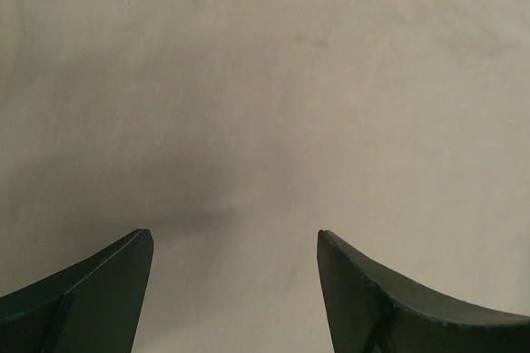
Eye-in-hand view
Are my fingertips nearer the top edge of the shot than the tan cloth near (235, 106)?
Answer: No
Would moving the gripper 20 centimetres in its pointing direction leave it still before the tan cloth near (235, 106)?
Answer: No
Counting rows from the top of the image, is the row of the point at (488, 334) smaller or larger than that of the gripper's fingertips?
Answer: Larger
